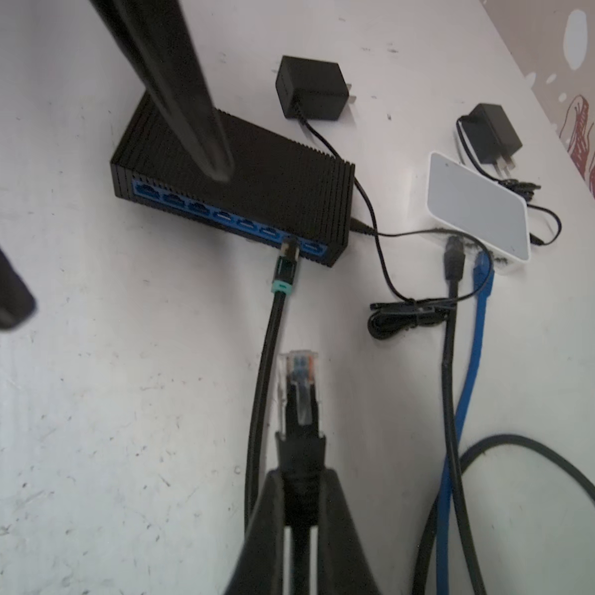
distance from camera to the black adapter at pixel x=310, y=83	10 inches
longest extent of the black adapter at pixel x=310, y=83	2 inches
